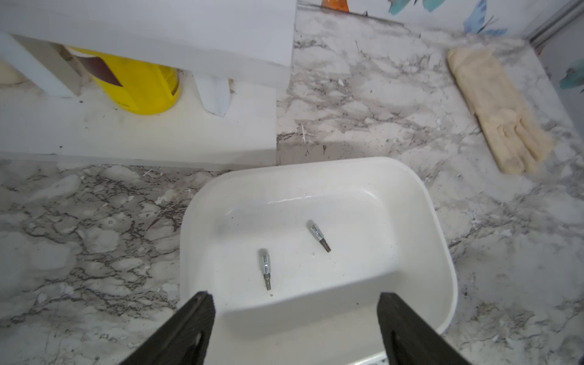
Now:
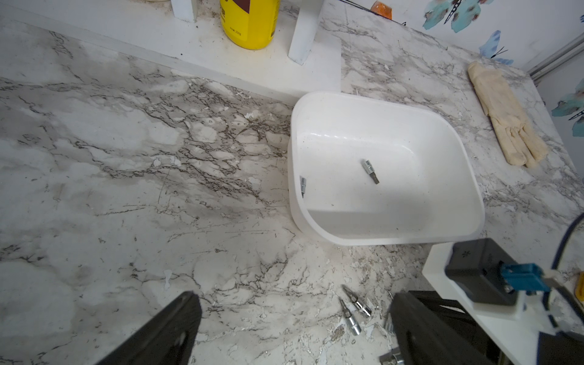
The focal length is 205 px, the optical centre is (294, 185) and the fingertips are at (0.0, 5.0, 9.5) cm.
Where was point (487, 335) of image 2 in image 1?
out of view
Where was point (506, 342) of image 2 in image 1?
out of view
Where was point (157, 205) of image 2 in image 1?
[44, 355]
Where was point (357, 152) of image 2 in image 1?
[303, 212]
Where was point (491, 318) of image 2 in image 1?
out of view
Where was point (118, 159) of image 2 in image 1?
out of view
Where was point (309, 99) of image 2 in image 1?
[213, 186]
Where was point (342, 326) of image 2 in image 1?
out of view
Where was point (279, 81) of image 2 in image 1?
[194, 147]
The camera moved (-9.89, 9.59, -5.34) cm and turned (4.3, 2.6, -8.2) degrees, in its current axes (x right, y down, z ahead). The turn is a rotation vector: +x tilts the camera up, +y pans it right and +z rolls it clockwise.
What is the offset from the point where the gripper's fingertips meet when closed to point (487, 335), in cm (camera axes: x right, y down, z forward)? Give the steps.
Match in image 1: out of view, so can't triangulate
Estimated depth: about 15.3 cm
Right of the camera: about 14.5 cm
Down from the camera: about 10.5 cm
From the fingertips = (right, down, depth) - fingertips = (14.5, 10.5, 15.3) - (0.0, 5.0, 9.5) = (14.5, 5.5, 5.8) cm
Would the fingertips close on that exact spot? no
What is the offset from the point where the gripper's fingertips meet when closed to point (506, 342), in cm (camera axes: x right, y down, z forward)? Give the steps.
Match in image 1: out of view, so can't triangulate
Estimated depth: about 13.3 cm
Right of the camera: about 13.9 cm
Down from the camera: about 9.6 cm
From the fingertips = (right, down, depth) - fingertips = (13.9, 9.6, 13.3) - (0.0, 5.0, 9.5) = (13.9, 4.6, 3.8) cm
Would the fingertips close on that exact spot? no
